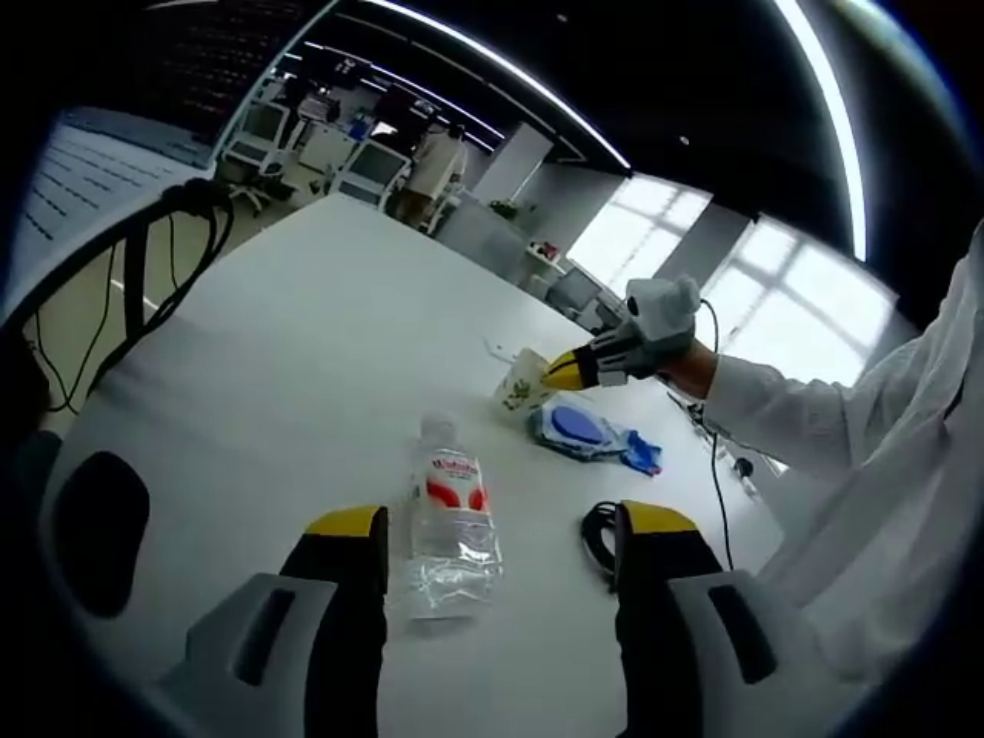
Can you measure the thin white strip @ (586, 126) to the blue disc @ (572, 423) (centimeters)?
440.8 centimeters
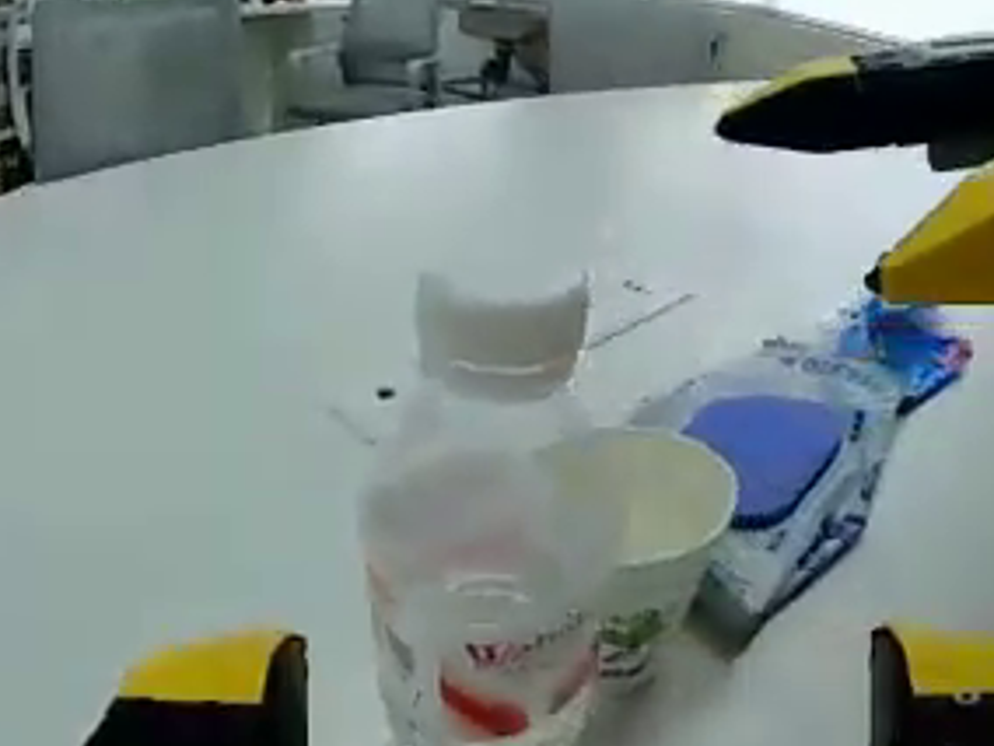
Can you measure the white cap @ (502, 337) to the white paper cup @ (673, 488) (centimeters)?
12.9 centimeters
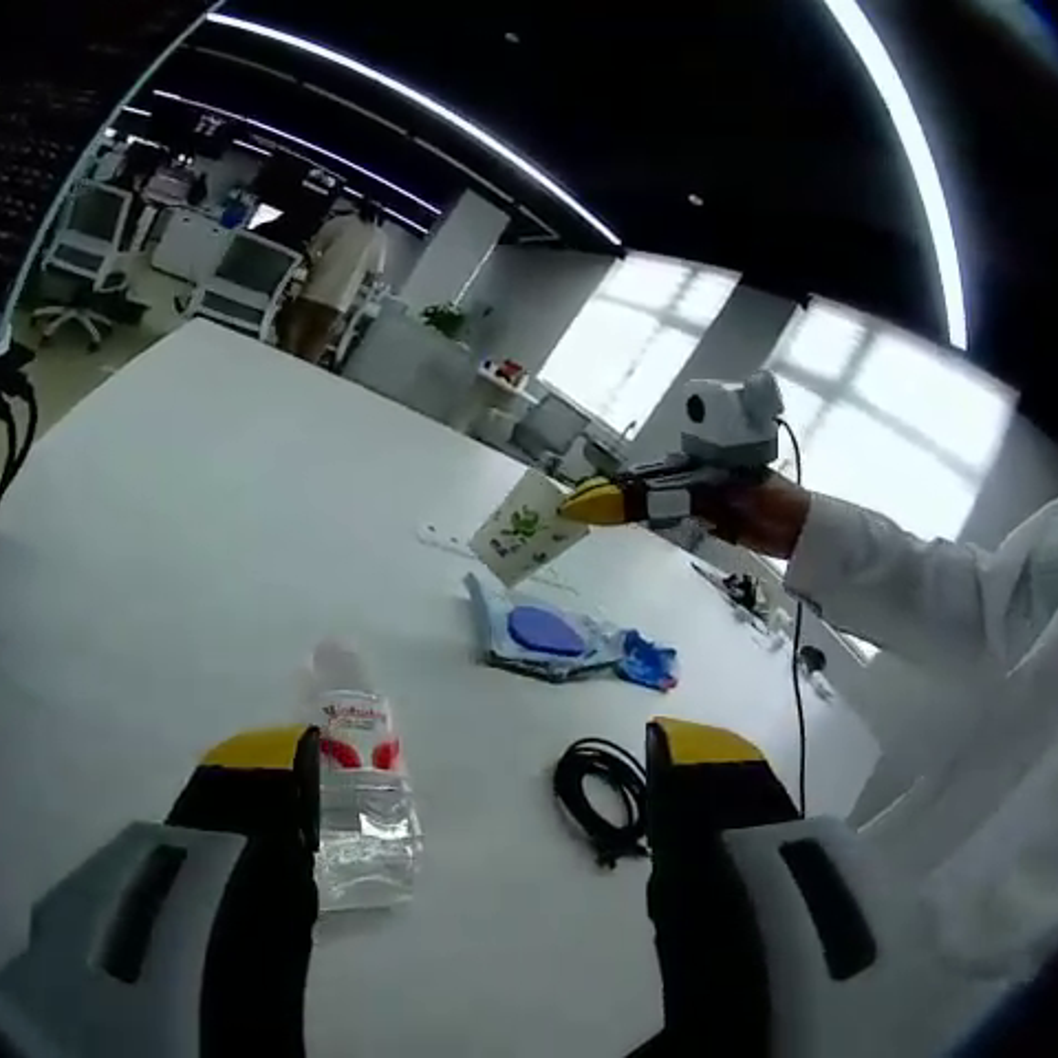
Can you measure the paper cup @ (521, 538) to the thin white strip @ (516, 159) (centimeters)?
433.9 centimeters
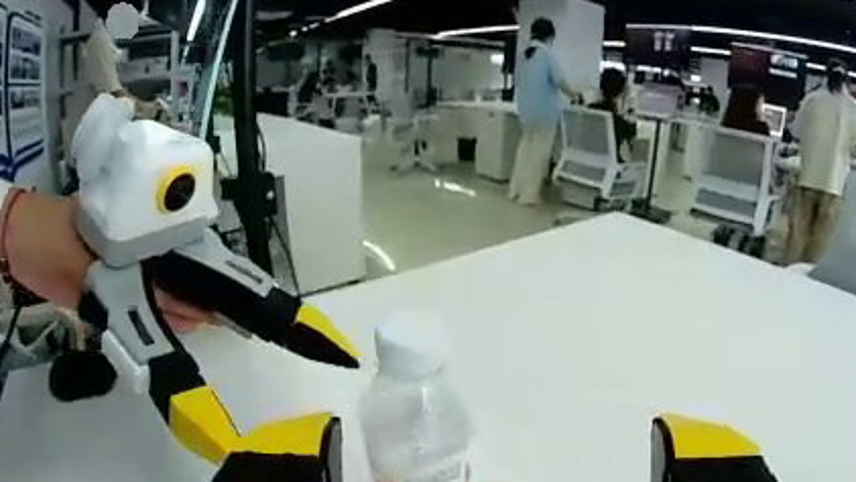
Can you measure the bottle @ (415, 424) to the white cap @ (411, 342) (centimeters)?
4.2 centimeters
